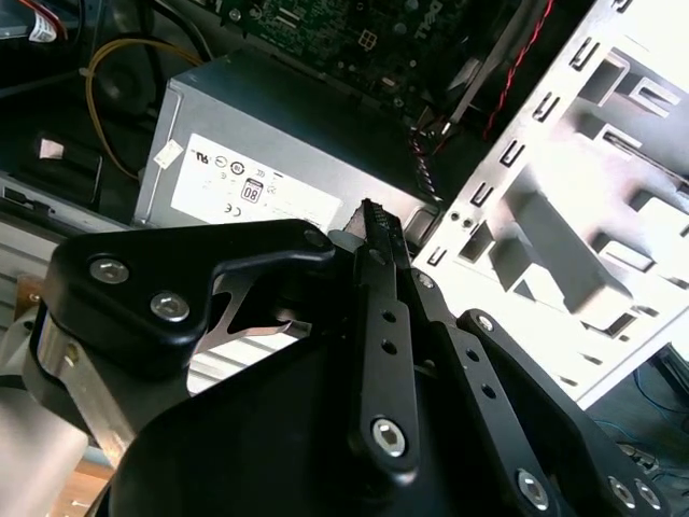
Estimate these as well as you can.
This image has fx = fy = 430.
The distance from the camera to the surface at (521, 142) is 18 centimetres.
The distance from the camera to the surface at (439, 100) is 24 centimetres.
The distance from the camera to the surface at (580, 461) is 8 centimetres.
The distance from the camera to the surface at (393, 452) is 6 centimetres.
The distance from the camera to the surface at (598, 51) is 16 centimetres.
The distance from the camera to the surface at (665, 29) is 30 centimetres.
